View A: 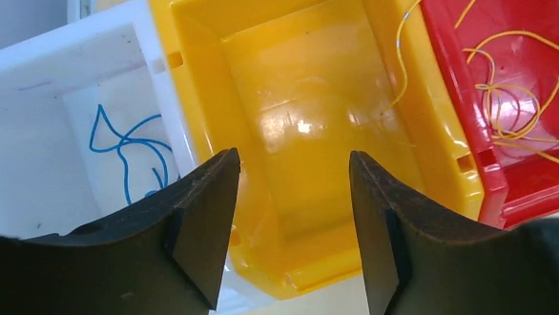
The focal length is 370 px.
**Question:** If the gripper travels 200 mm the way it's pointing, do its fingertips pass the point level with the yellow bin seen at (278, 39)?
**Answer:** yep

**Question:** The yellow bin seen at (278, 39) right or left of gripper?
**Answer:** left

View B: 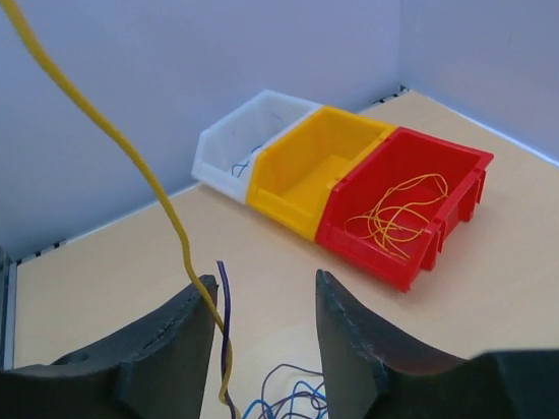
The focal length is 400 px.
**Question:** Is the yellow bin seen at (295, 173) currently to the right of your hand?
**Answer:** yep

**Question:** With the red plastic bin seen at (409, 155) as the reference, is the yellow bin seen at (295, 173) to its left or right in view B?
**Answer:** left

